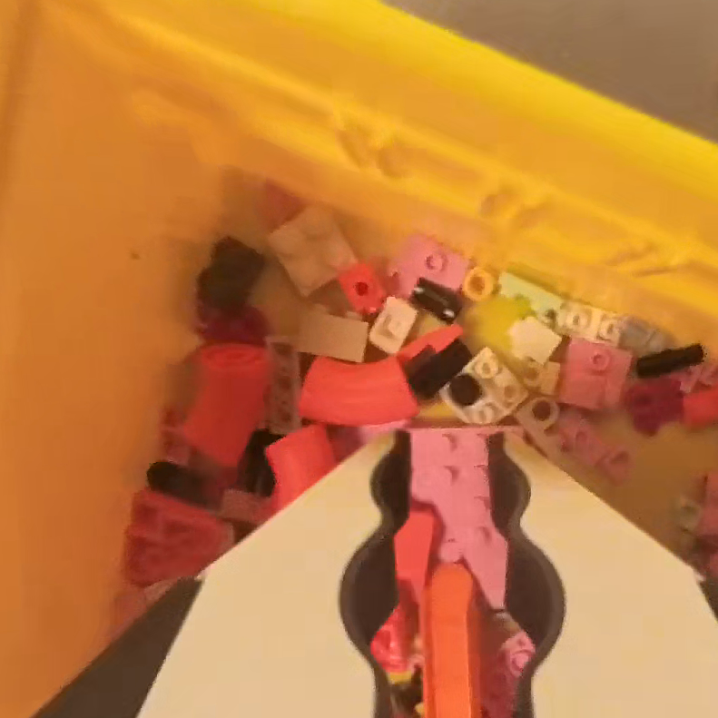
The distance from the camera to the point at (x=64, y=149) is 130 mm.
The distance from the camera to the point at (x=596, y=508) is 104 mm.
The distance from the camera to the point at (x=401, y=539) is 180 mm.
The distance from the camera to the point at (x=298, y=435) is 177 mm.
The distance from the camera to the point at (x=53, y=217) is 131 mm.
